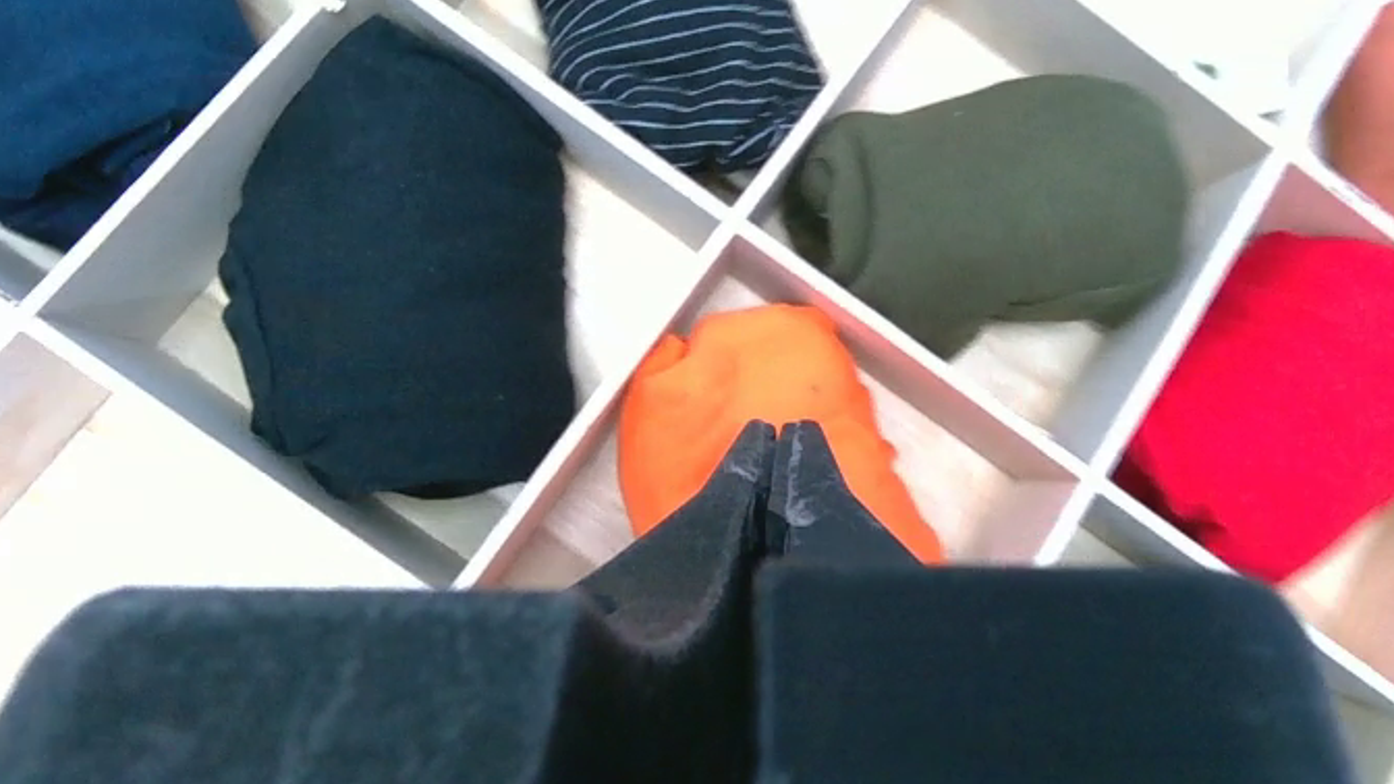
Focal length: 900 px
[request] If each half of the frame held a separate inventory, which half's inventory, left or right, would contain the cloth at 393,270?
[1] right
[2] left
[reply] 2
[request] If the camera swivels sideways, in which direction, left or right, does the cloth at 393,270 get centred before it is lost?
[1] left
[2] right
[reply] 1
